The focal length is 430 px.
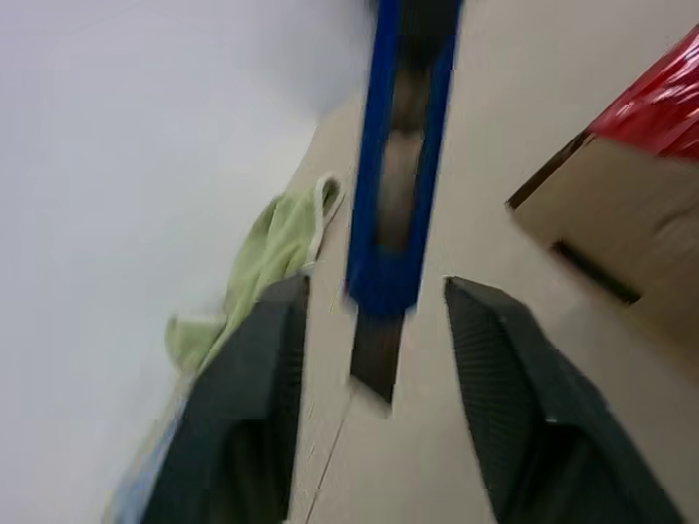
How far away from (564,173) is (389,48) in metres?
0.073

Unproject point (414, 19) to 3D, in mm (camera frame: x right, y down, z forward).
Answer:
(11, -43, 74)

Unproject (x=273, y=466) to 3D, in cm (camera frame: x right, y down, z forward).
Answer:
(-1.1, 3.1, 6.5)

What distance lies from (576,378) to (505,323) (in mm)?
14

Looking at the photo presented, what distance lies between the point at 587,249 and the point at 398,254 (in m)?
0.056

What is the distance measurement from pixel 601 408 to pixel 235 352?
5.6cm

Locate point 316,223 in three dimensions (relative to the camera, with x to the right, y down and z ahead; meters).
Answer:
(-0.033, -0.040, 0.434)

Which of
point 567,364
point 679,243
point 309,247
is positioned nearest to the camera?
point 567,364

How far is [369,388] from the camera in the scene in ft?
0.304

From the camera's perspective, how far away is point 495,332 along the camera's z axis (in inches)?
2.96

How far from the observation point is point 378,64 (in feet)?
0.249

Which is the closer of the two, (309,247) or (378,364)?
(378,364)

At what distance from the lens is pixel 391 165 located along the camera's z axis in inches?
3.15

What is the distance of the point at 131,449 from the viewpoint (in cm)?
57.7

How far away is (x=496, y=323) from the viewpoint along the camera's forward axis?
75 mm

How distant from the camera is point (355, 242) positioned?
8.6 centimetres

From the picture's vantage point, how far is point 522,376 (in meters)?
0.065

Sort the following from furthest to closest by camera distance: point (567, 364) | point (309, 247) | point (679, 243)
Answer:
point (309, 247) → point (679, 243) → point (567, 364)

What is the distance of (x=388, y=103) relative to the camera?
7.6 centimetres

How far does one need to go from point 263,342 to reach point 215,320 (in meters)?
0.460

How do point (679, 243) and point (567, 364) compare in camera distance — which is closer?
point (567, 364)

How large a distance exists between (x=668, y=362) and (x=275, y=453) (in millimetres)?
127
